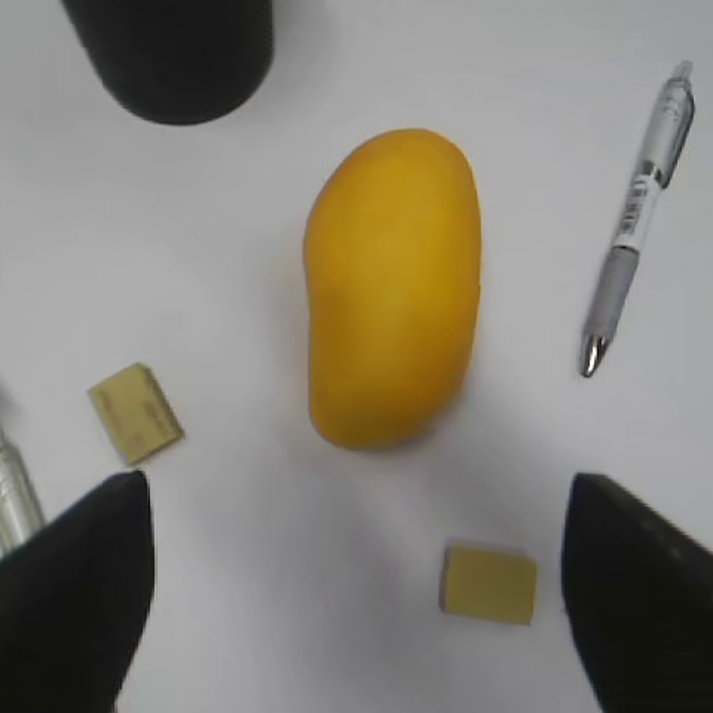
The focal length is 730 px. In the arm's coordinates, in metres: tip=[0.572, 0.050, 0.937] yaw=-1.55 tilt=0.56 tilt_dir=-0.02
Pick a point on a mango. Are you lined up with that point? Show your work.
Mango: at (391, 288)
Going straight down, the gripper lands at: (335, 494)
Error right in the picture: about 0.015 m
Error up in the picture: about 0.067 m
Picture right, in the arm's axes = (cos(yaw), sin(yaw)) = (cos(-1.55), sin(-1.55)) = (0.021, -1.000)
Picture up, in the arm's axes = (-sin(yaw), cos(yaw)) = (1.000, 0.021)
Move = error right * picture right + error up * picture up = 0.015 * (0.021, -1.000) + 0.067 * (1.000, 0.021) = (0.067, -0.014) m
Target = tip + move = (0.572, 0.050) + (0.067, -0.014) = (0.639, 0.036) m
Length of the move = sqrt(0.067^2 + (-0.014)^2) = 0.068 m
Lined up (within 0.02 m)? 0.068 >= 0.02, so no
